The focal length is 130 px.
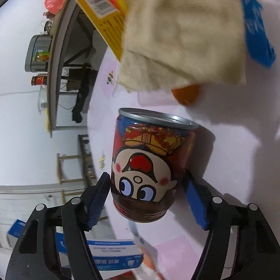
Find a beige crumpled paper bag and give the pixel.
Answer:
(183, 43)

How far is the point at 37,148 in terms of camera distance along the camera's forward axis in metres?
1.346

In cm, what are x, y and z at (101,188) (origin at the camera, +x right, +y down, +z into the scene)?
(-2.8, 3.5, 8.8)

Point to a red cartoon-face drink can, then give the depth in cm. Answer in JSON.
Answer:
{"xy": [150, 168], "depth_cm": 7.7}

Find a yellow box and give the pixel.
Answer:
[105, 24]

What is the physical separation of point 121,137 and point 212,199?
69 millimetres

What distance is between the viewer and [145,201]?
84 millimetres

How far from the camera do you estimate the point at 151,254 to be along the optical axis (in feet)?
0.456

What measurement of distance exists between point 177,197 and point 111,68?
0.887 feet

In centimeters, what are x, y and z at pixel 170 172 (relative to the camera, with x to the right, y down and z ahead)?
(1.9, 2.0, 7.9)

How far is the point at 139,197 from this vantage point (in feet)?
0.275

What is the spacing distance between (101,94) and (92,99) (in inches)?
4.77

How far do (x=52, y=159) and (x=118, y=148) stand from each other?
5.605 ft

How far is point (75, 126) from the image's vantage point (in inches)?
46.61

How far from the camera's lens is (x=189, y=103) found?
0.296ft

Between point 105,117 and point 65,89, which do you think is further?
point 65,89

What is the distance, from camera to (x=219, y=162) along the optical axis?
0.072 metres

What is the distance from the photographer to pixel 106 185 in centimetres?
9.8

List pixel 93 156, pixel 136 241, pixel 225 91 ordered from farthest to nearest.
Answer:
1. pixel 93 156
2. pixel 136 241
3. pixel 225 91

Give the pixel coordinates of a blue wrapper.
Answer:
(258,43)

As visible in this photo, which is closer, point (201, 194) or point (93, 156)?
point (201, 194)
